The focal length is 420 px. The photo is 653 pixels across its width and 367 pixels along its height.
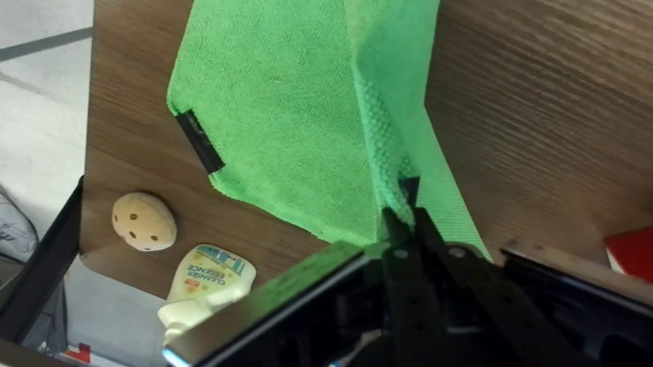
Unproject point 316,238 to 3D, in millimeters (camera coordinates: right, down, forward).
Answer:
(-8, 45, 340)

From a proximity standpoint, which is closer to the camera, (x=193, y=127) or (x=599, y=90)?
(x=599, y=90)

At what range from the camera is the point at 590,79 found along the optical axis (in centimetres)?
23.9

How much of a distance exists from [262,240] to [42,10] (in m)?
1.12

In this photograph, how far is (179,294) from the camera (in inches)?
13.50

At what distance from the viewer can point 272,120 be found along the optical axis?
292 millimetres

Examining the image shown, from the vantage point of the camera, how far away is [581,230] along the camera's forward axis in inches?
11.23

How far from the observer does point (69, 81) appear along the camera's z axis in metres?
1.19

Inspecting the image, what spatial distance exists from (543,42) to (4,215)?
174.2cm

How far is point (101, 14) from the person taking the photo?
283mm

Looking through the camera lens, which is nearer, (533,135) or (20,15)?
(533,135)

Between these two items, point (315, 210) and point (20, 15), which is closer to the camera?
point (315, 210)

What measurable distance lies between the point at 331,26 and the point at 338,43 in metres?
0.01

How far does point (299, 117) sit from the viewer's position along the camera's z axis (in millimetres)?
286

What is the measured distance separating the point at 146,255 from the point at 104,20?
0.676 ft

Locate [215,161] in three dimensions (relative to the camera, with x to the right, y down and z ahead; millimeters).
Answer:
(-83, -16, 315)

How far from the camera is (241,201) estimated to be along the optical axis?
1.104 ft

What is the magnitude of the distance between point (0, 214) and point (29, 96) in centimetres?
48.2

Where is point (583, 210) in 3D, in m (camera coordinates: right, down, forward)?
(0.175, 0.019, 0.278)

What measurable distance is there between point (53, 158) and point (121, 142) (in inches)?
48.83

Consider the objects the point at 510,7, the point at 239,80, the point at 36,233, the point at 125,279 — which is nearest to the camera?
the point at 510,7

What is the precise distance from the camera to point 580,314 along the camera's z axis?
0.11 meters

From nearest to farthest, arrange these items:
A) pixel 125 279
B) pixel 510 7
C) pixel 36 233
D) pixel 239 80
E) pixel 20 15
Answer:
pixel 510 7 < pixel 239 80 < pixel 125 279 < pixel 20 15 < pixel 36 233
